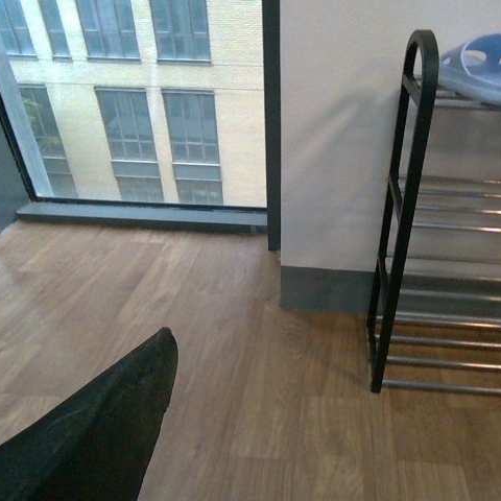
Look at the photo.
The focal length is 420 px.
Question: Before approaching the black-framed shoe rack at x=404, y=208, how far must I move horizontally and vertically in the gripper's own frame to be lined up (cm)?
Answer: It's 11.3 centimetres to the right and 13.4 centimetres down.

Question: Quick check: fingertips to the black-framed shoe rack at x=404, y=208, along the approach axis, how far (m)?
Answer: 0.392 metres in the pointing direction.

